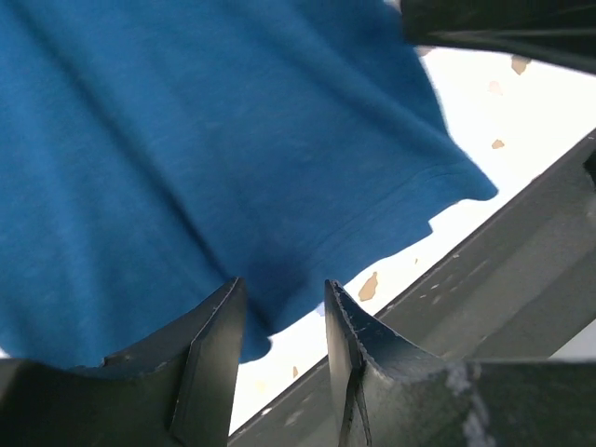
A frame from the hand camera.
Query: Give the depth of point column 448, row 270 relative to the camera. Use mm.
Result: About 203 mm.
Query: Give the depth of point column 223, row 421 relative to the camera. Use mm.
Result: About 103 mm.
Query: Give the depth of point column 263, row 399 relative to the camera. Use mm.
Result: About 201 mm.
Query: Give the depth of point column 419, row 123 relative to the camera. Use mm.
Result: About 164 mm.
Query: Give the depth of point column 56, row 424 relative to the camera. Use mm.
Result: About 38 mm.
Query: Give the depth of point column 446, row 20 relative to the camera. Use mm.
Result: About 84 mm.
